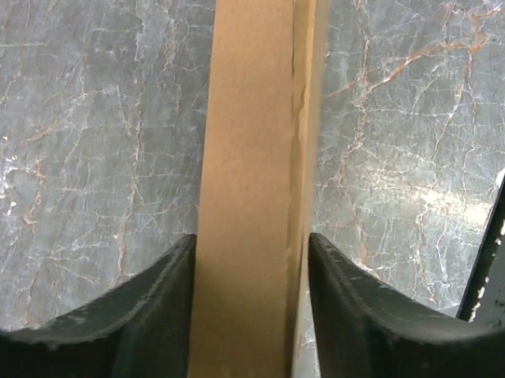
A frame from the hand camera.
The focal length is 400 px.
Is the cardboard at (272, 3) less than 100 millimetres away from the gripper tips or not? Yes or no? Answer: yes
